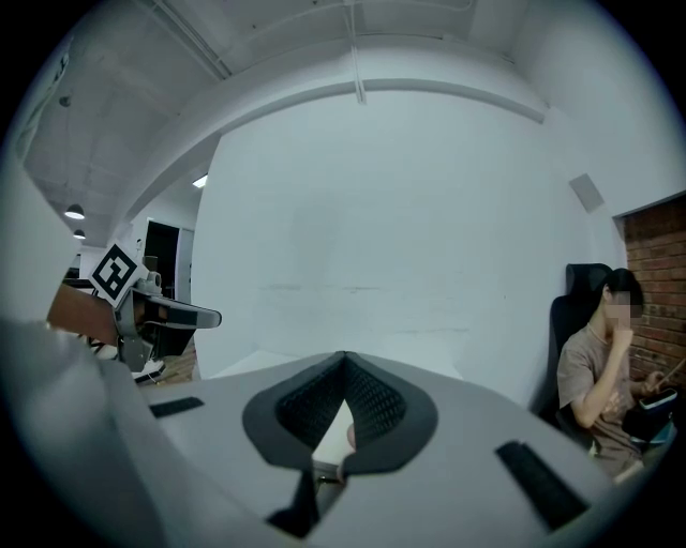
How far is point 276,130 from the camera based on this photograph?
2.361 ft

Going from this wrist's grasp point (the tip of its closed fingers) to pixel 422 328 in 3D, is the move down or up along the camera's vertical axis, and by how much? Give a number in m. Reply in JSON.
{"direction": "down", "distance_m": 0.143}

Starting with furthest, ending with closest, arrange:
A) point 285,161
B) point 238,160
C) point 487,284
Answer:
point 238,160
point 285,161
point 487,284

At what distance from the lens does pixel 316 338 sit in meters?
0.607

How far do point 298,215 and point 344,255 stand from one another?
0.270m

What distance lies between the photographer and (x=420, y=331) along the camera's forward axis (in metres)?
0.534

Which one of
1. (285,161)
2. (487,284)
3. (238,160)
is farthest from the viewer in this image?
(238,160)

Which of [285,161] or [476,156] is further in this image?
[285,161]

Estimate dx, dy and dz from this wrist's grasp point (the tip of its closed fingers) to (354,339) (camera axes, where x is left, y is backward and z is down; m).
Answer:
(-0.038, -0.472, 0.195)

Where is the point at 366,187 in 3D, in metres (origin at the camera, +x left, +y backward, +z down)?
(-0.080, -0.601, -0.345)

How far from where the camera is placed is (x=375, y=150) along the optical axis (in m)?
0.601

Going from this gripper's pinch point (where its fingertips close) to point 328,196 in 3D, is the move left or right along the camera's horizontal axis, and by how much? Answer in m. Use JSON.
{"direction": "left", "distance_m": 0.065}

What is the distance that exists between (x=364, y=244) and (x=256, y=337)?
0.635 meters

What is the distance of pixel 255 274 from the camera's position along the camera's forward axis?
682mm

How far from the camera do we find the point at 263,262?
676mm

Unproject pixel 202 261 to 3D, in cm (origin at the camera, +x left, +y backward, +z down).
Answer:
(85.7, -77.6, -7.2)

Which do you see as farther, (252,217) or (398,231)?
(252,217)

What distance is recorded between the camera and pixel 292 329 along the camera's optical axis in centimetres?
63.0

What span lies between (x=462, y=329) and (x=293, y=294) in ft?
2.193

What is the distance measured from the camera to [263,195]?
699mm

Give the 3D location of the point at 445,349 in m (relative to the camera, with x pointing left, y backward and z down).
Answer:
(-0.367, -0.511, 0.281)

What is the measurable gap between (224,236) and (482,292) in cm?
122.0

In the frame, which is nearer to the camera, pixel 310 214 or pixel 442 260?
pixel 442 260

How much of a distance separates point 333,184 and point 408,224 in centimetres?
34.8

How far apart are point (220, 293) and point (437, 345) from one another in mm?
1034

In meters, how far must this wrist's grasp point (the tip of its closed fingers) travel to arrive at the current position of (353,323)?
0.496

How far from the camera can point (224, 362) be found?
0.706 m
